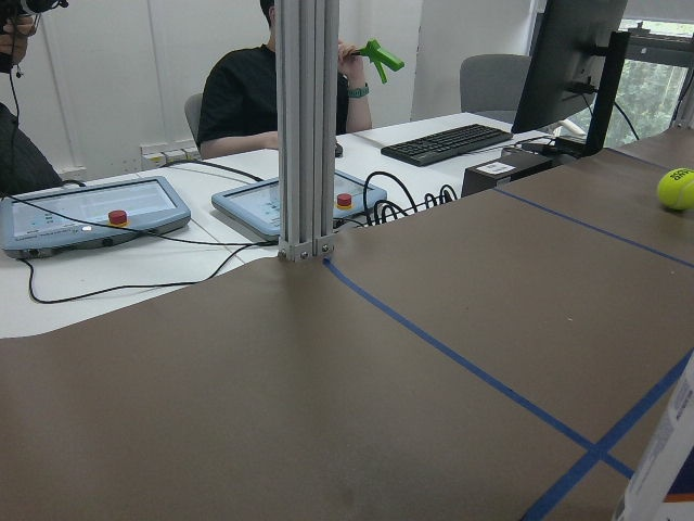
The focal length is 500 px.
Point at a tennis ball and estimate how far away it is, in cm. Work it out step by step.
Location: (676, 187)
Edge pixels: (675, 169), (675, 208)
Size in the image = 208 - 169 = 39 px
Physical size ≈ 6.3 cm
Depth = focal length × physical size / size in the image = 500 × 6.3 / 39 = 80.8 cm
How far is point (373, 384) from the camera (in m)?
0.419
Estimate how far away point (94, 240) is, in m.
0.781
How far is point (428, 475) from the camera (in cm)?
34.6
